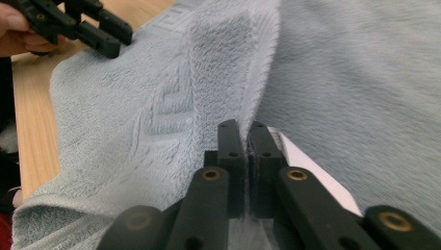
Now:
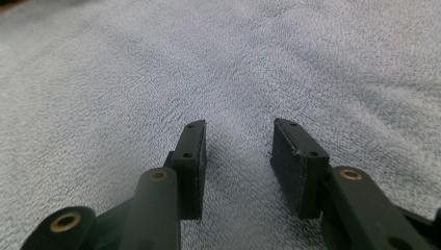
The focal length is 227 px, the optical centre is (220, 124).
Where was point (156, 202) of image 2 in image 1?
on the gripper
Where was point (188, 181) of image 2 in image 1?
on the gripper
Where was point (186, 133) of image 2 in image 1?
on the gripper
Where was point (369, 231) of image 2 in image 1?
on the gripper
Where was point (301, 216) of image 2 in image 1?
on the gripper
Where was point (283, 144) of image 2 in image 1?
on the gripper
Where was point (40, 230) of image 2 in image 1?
on the gripper
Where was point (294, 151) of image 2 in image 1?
on the gripper
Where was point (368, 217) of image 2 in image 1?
on the gripper
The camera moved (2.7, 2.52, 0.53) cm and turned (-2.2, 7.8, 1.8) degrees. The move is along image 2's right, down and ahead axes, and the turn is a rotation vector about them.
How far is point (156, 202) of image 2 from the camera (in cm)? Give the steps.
In image 1: it moves with the camera, so can't triangulate
Depth by eye: about 5.8 cm
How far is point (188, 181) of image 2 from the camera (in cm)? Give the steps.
In image 1: it moves with the camera, so can't triangulate
Depth by eye: about 7.4 cm
